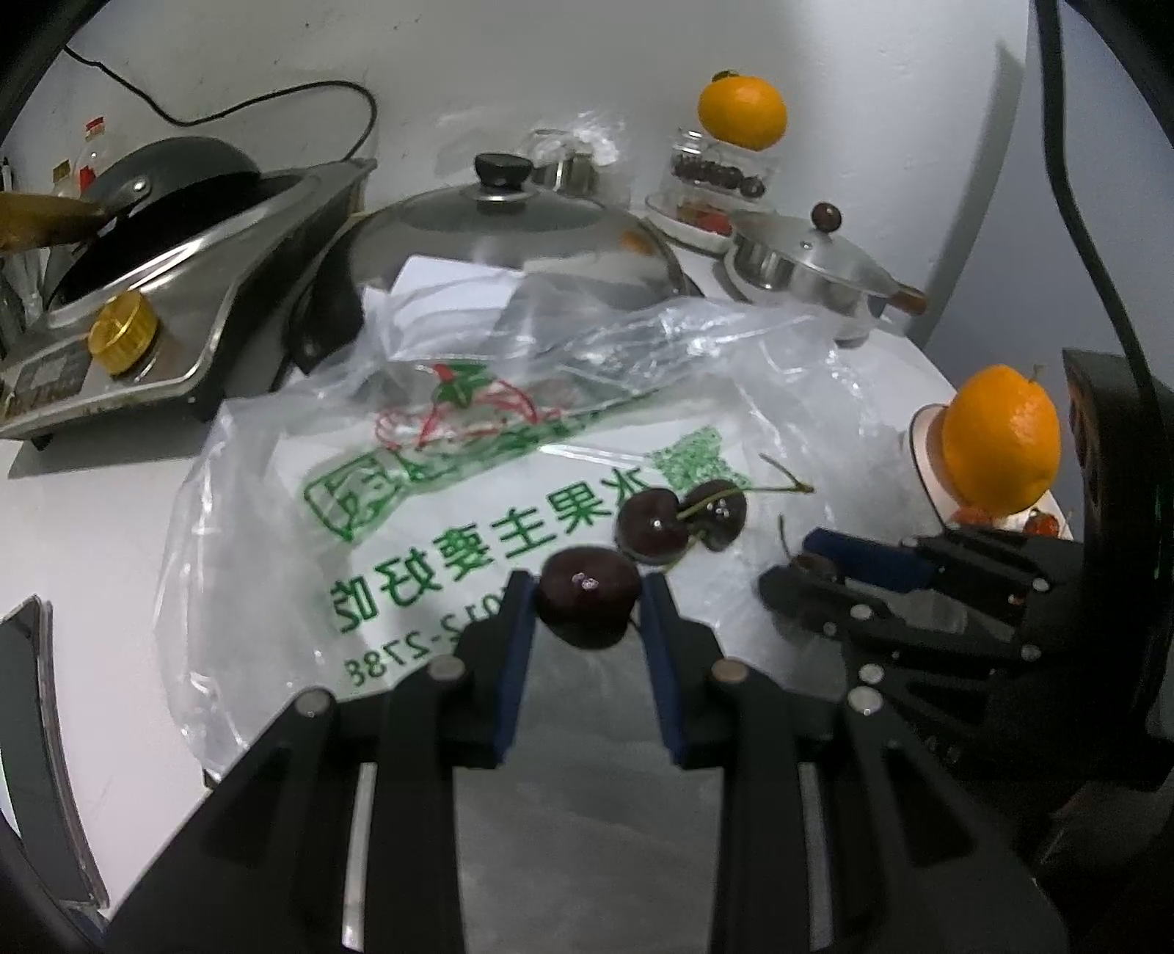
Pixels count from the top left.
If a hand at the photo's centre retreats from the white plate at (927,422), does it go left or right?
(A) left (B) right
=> (A) left
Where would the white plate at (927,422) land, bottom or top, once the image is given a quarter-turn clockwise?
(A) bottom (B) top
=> (A) bottom
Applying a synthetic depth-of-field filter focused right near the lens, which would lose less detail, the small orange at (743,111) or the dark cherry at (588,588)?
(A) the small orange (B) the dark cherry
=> (B) the dark cherry
